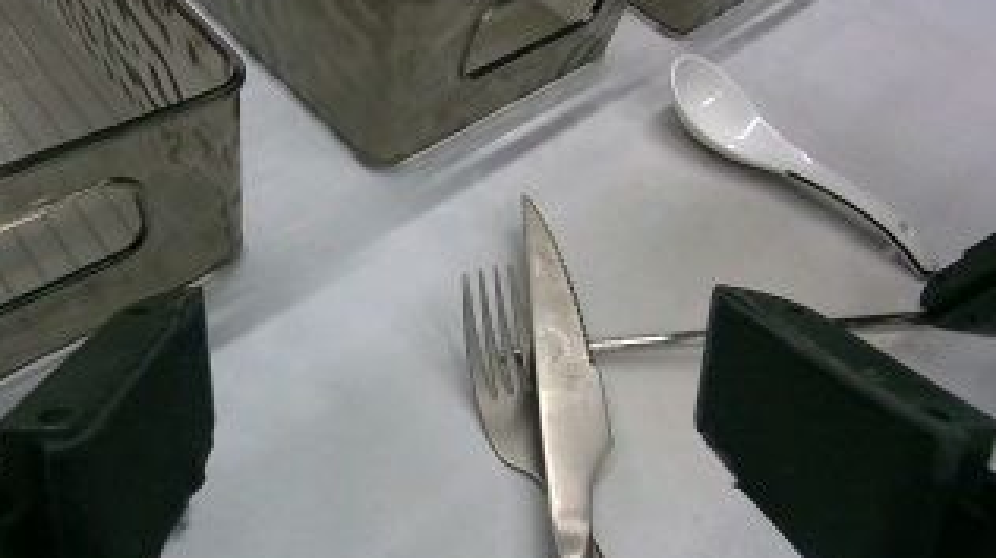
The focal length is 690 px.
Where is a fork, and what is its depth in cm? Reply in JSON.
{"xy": [499, 370], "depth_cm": 21.7}
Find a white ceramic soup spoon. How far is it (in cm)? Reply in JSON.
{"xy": [717, 111], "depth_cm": 29.7}
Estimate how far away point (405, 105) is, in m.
0.24
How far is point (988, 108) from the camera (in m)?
0.36
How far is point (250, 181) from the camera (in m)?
0.25
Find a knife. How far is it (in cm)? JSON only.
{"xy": [572, 405], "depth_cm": 20.7}
